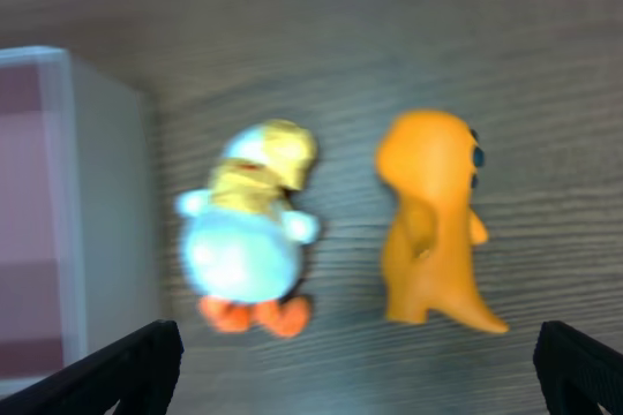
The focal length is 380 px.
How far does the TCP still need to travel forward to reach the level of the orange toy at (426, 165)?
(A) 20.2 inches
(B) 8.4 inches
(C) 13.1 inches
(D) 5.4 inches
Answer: (D)
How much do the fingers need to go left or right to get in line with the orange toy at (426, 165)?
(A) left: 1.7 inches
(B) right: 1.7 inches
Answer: (B)
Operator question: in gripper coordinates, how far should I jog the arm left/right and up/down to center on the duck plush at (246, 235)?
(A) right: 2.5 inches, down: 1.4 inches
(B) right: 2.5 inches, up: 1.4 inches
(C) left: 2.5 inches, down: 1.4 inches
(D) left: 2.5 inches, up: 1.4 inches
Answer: (C)
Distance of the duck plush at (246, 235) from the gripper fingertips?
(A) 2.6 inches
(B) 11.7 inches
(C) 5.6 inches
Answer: (C)
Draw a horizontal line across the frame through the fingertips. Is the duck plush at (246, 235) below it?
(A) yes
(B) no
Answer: (B)
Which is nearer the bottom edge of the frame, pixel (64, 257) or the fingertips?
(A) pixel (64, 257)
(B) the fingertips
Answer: (B)
